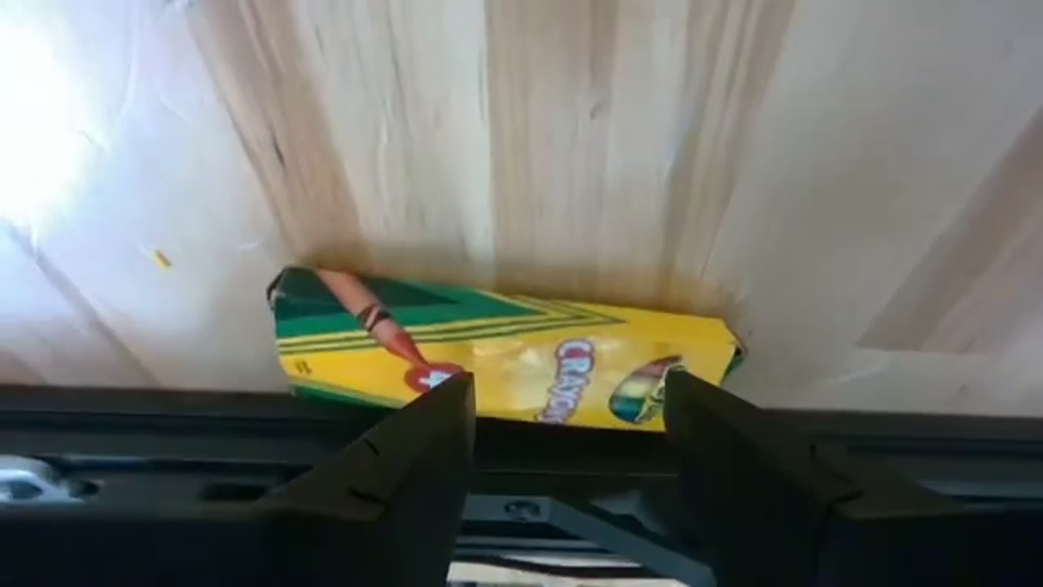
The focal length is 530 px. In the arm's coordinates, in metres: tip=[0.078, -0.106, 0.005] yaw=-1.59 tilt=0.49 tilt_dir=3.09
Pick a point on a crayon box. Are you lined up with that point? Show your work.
Crayon box: pixel (507, 353)
Going straight down, the gripper lands at: (573, 360)
Error right in the image: about -0.014 m
Error up in the image: about 0.003 m
Image right, in the arm's axes = (cos(yaw), sin(yaw)) = (cos(-1.59), sin(-1.59)) = (-0.019, -1.000)
Image up, in the arm's axes = (-sin(yaw), cos(yaw)) = (1.000, -0.019)
Move = error right * image right + error up * image up = -0.014 * (-0.019, -1.000) + 0.003 * (1.000, -0.019) = (0.003, 0.014) m
Target = tip + move = (0.078, -0.106) + (0.003, 0.014) = (0.081, -0.092) m
Length of the move = sqrt(0.003^2 + 0.014^2) = 0.014 m
Lined up (within 0.02 m)? 0.014 < 0.02, so yes
